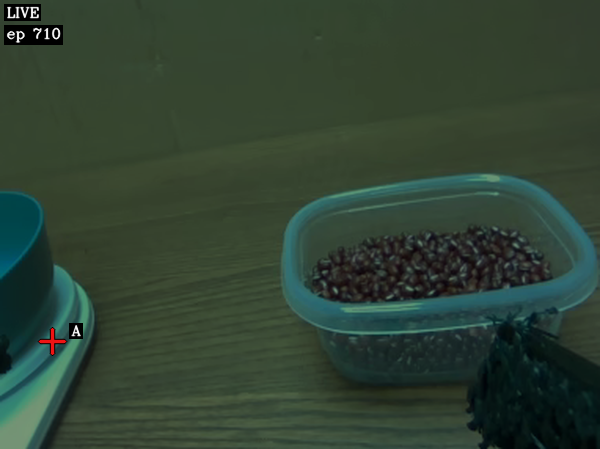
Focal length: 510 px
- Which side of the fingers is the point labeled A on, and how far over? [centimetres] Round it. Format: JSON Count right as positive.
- {"right_cm": -12}
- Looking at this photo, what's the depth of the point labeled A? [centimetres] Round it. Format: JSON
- {"answer_cm": 33}
